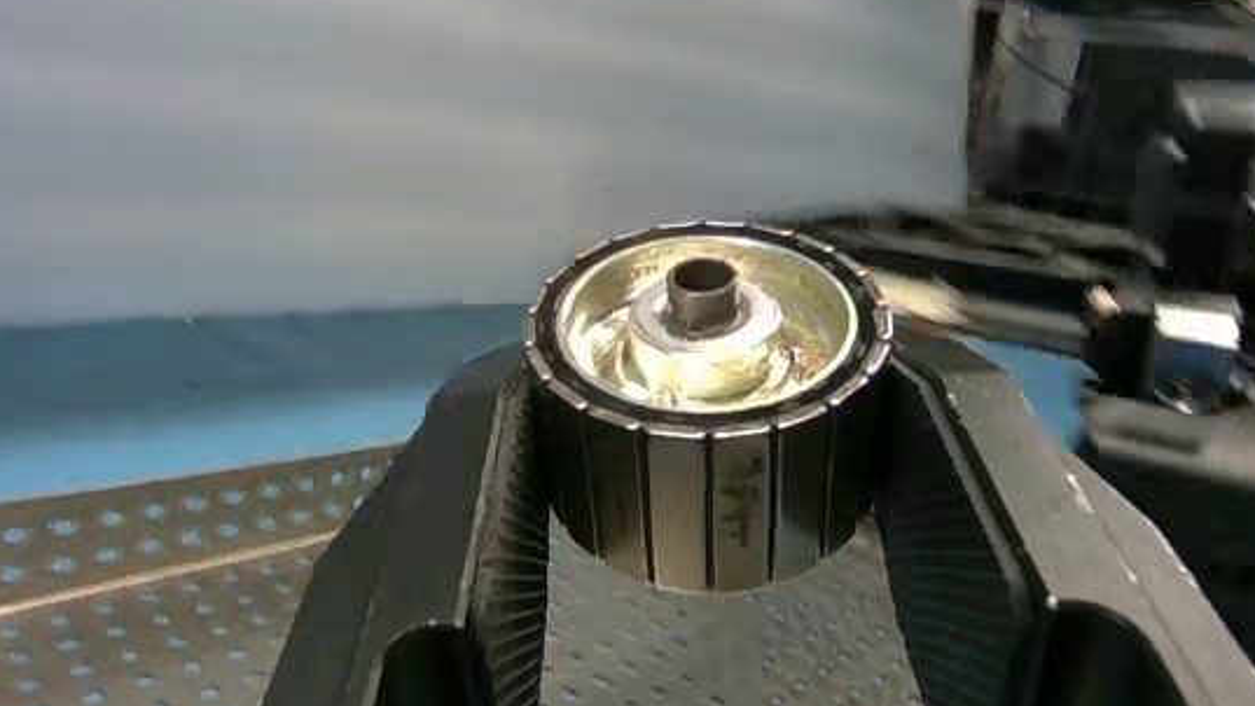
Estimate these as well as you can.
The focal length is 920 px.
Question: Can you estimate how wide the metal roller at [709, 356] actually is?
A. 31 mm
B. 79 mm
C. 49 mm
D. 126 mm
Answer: A

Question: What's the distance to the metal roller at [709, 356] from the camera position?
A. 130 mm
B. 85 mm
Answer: B

